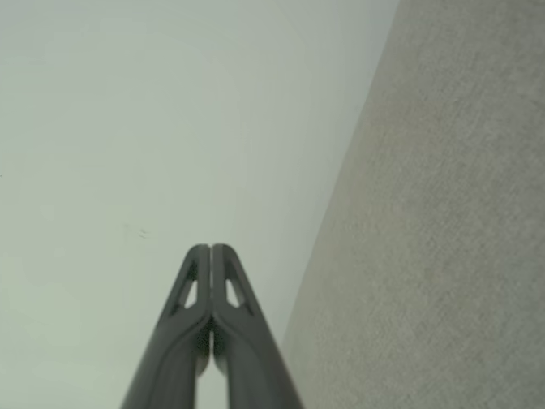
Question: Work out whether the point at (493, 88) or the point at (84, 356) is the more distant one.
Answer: The point at (84, 356)

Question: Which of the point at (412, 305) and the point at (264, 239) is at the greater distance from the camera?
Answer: The point at (264, 239)

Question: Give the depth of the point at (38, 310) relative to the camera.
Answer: 0.727 m

